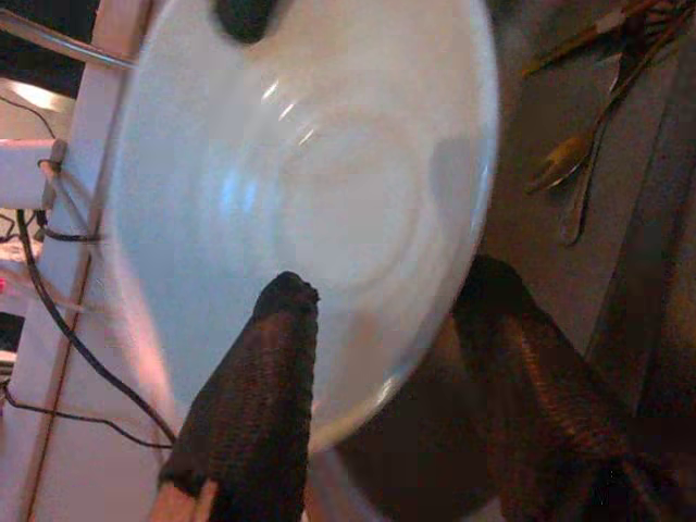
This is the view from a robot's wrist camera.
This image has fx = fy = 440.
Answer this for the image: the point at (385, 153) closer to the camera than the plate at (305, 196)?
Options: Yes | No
Yes
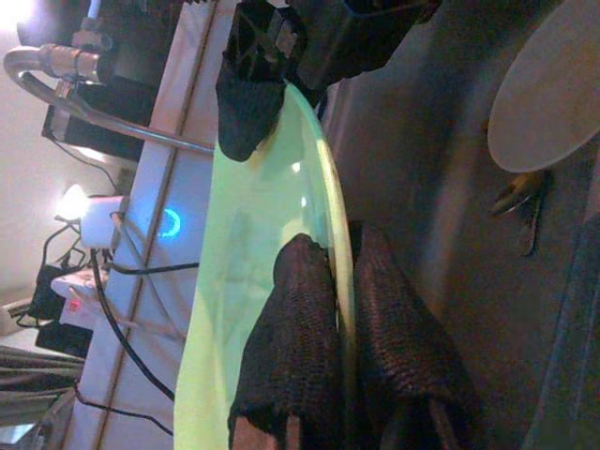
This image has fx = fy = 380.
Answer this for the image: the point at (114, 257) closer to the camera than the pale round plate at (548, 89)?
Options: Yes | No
No
